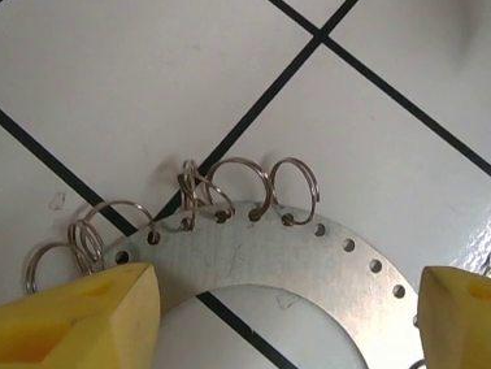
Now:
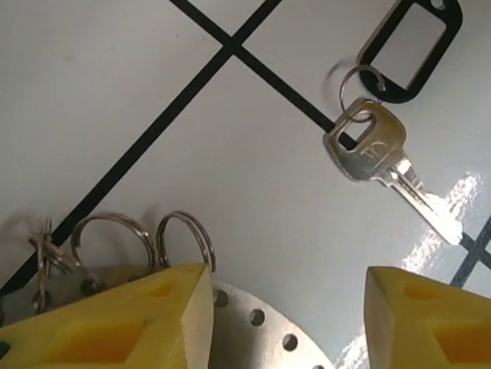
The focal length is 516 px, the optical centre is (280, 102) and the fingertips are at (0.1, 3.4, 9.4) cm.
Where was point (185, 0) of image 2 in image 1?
[282, 2]
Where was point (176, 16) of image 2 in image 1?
[276, 14]
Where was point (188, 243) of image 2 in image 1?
[300, 182]
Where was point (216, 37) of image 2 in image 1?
[308, 29]
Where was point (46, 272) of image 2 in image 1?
[186, 205]
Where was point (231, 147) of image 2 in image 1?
[325, 112]
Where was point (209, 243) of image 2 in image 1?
[315, 182]
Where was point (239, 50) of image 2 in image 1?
[326, 39]
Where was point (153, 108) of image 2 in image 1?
[264, 82]
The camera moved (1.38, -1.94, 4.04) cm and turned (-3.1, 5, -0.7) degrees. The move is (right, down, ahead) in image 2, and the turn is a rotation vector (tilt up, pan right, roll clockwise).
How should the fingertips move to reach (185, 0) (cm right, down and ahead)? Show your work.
In image 1: (282, 2)
Lens distortion: small
Without the rotation = (282, 2) rotated by (3.1, -5, 0.7) degrees = (238, -28)
Parallax in x = 238 - 185 = 53 px
Pixels from centre = 238 - 280 = -42 px
Depth = (focal length * move right - pixels from centre * move ahead) / parallax = (516 * 1.38 - (-42) * 4.04) / 53 = (712.08 - (-169.68)) / 53 = 881.76 / 53 = 16.6 cm
Right of the camera = (x - centre x) * depth / focal length = (185 - 280) * 16.6 / 516 = -3.1 cm
Down from the camera = (y - centre y) * depth / focal length = (0 - 102) * 16.6 / 516 = -3.3 cm
Offset = (right, down, depth) - fingertips = (-3.1, -3.3, 16.6) - (0.1, 3.4, 9.4) = (-3.2, -6.7, 7.2) cm
Would the fingertips close on that exact spot? no
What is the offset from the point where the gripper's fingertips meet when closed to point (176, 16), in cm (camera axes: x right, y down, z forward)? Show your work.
In image 1: (276, 14)
Lens distortion: small
Without the rotation = (276, 14) rotated by (3.1, -5, 0.7) degrees = (232, -16)
Parallax in x = 232 - 176 = 56 px
Pixels from centre = 232 - 280 = -48 px
Depth = (focal length * move right - pixels from centre * move ahead) / parallax = (516 * 1.38 - (-48) * 4.04) / 56 = (712.08 - (-193.92)) / 56 = 906 / 56 = 16.2 cm
Right of the camera = (x - centre x) * depth / focal length = (176 - 280) * 16.2 / 516 = -3.3 cm
Down from the camera = (y - centre y) * depth / focal length = (16 - 102) * 16.2 / 516 = -2.7 cm
Offset = (right, down, depth) - fingertips = (-3.3, -2.7, 16.2) - (0.1, 3.4, 9.4) = (-3.4, -6.1, 6.8) cm
Would the fingertips close on that exact spot? no
